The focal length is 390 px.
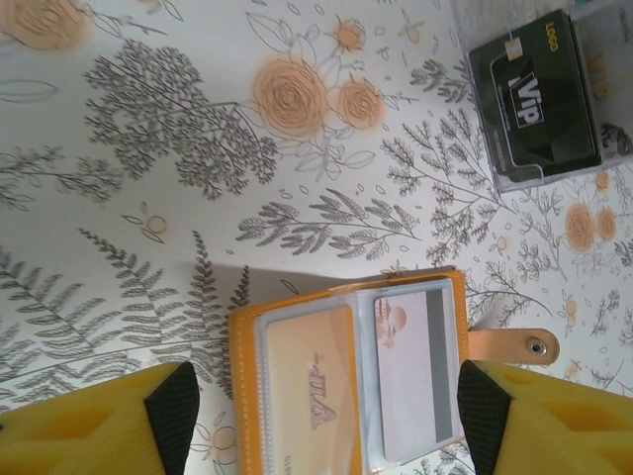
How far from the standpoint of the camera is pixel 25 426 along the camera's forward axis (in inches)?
2.48

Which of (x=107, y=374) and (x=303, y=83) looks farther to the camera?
(x=303, y=83)

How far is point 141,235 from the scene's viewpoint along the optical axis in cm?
16.1

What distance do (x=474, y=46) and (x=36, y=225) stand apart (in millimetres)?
273

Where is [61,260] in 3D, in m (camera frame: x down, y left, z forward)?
(0.009, 0.100, 0.147)

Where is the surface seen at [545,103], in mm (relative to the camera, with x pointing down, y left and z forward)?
(-82, -137, 232)

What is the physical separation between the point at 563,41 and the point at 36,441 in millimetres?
283

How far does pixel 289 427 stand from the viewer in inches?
6.49

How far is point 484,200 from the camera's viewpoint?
25.8 cm

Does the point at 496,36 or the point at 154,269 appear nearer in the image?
the point at 154,269

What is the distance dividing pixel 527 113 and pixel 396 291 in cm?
14.3

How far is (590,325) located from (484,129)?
0.189 metres

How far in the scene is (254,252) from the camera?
183 mm

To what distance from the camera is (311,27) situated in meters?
0.202

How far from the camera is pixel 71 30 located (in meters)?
0.152

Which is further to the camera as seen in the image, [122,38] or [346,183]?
[346,183]

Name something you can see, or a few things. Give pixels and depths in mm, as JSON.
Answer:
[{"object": "open card holder", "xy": [244, 397], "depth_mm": 158}, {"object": "desk", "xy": [149, 248], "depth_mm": 162}]

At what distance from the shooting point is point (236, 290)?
0.585 ft
